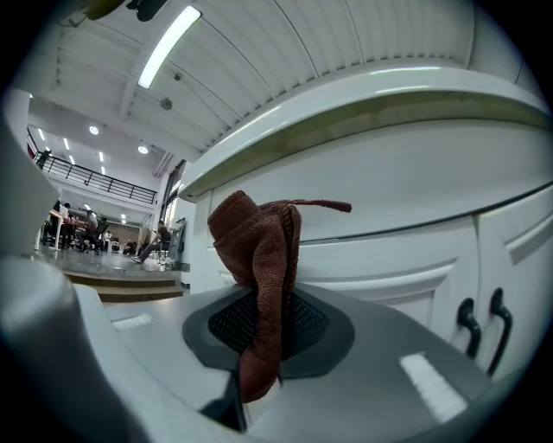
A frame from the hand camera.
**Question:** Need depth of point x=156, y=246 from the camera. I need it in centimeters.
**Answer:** approximately 267.3 centimeters

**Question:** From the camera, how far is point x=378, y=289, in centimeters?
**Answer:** approximately 7.5 centimeters

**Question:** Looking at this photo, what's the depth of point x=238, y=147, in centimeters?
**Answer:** approximately 13.6 centimeters

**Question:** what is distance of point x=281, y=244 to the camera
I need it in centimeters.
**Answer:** approximately 8.2 centimeters

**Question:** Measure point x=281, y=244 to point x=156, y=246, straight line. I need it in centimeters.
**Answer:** approximately 409.9 centimeters

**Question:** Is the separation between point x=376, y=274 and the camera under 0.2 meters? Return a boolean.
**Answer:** true

